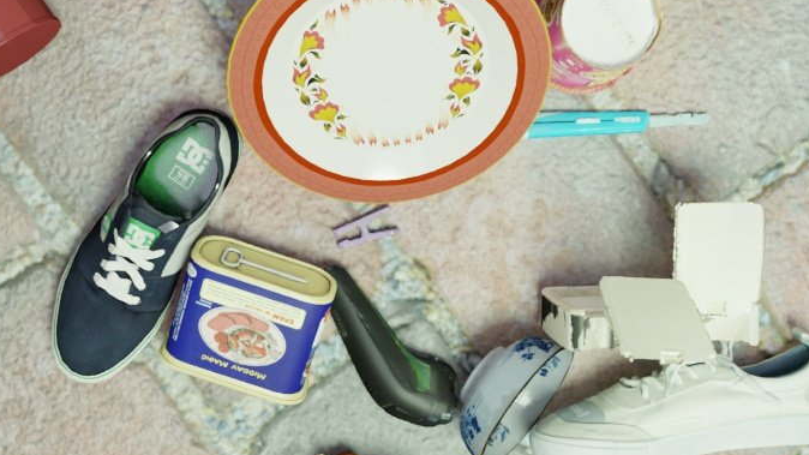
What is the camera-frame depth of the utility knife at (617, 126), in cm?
85.0
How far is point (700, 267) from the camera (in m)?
0.714
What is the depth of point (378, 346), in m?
0.825
